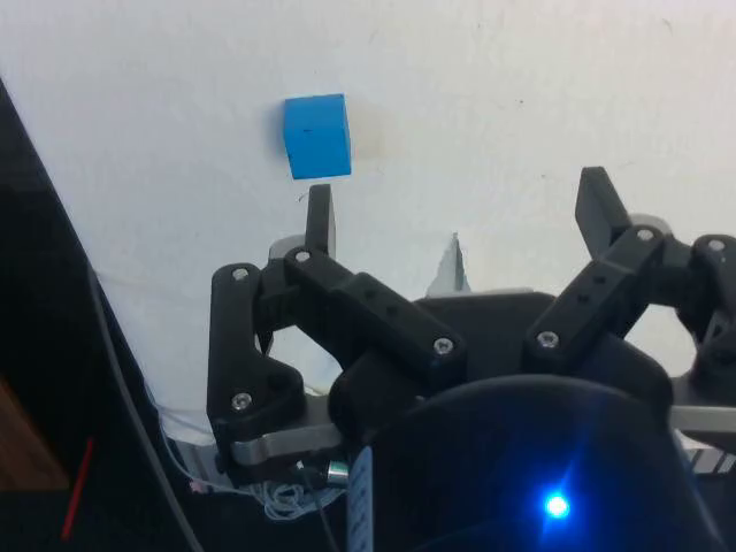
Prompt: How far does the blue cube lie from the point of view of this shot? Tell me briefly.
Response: Around 22.2 in.

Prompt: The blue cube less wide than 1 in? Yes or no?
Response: no

